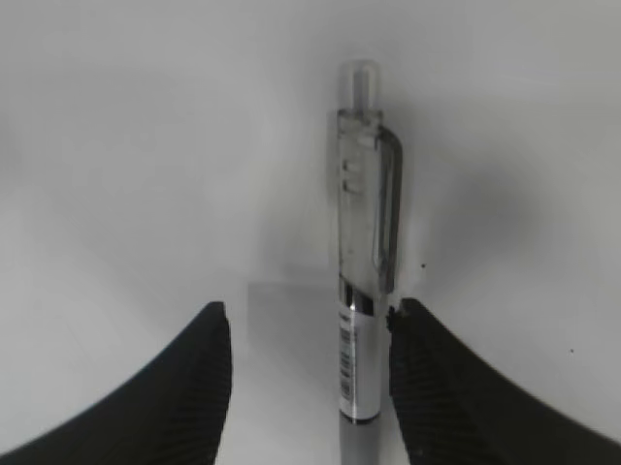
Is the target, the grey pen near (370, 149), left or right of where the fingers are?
right
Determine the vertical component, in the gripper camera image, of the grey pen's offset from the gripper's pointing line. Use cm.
4.1 cm up
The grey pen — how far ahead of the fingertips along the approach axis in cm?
0.7 cm
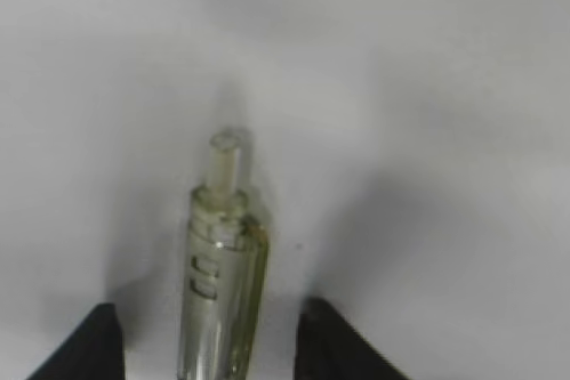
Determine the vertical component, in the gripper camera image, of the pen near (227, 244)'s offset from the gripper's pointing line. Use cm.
2.3 cm up
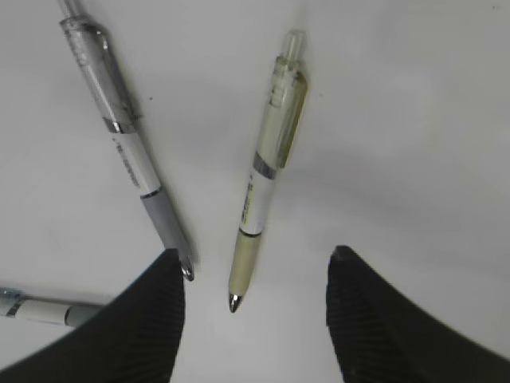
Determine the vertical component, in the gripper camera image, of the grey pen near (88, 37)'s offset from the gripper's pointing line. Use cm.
5.7 cm up
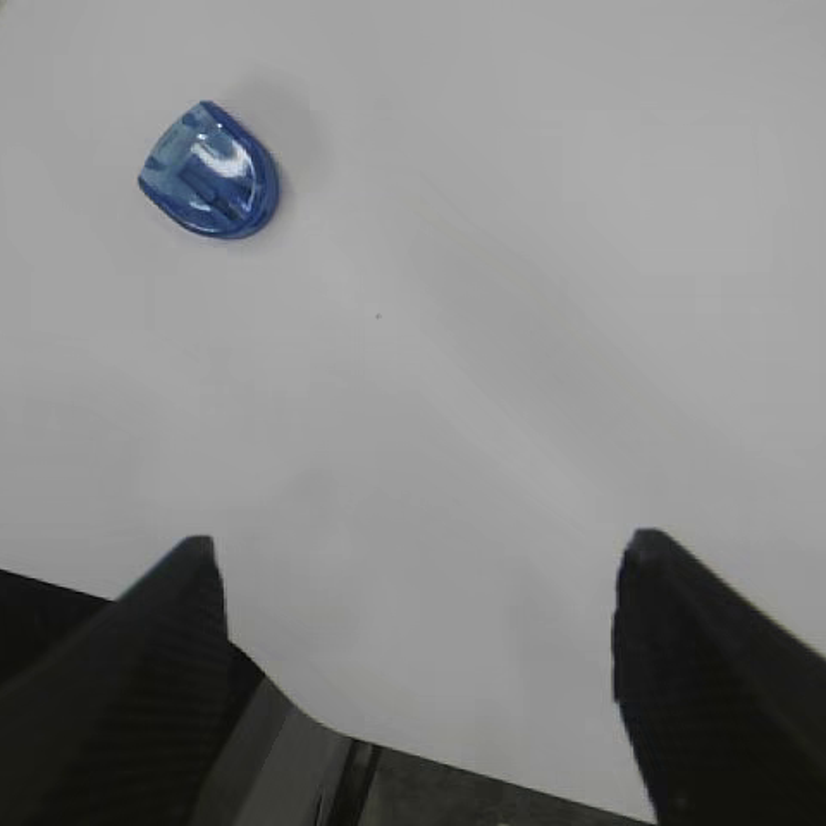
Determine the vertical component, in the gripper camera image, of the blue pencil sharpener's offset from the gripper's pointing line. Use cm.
2.1 cm up
